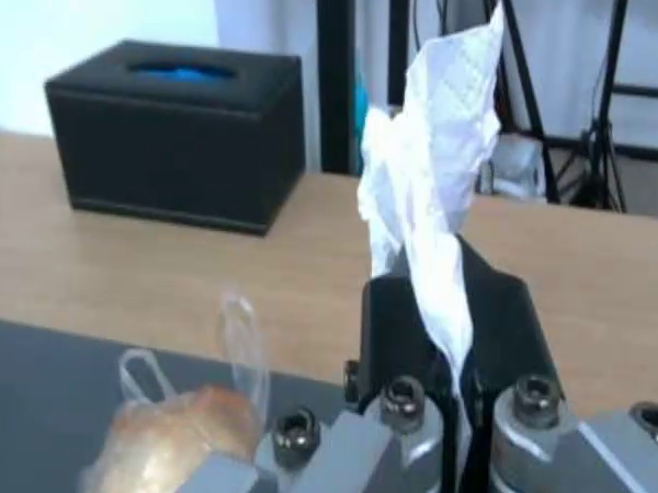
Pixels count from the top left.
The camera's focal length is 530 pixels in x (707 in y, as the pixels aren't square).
| estimated depth of point (340, 317) | 40.6 centimeters |
| the crumpled white tissue z-depth | 12.8 centimeters |
| farthest of point (585, 7) and point (76, 468) | point (585, 7) |
